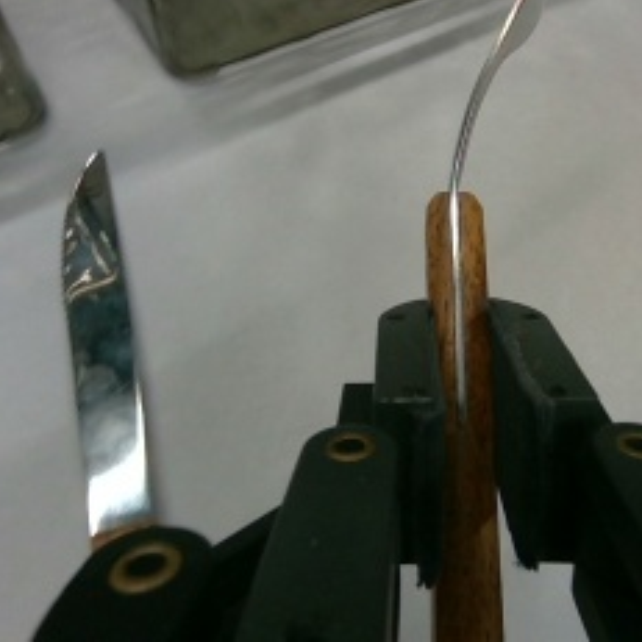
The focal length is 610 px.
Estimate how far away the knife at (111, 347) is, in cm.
14.5
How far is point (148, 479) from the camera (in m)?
0.143
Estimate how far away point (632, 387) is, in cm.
17.6
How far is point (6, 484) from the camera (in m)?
0.137
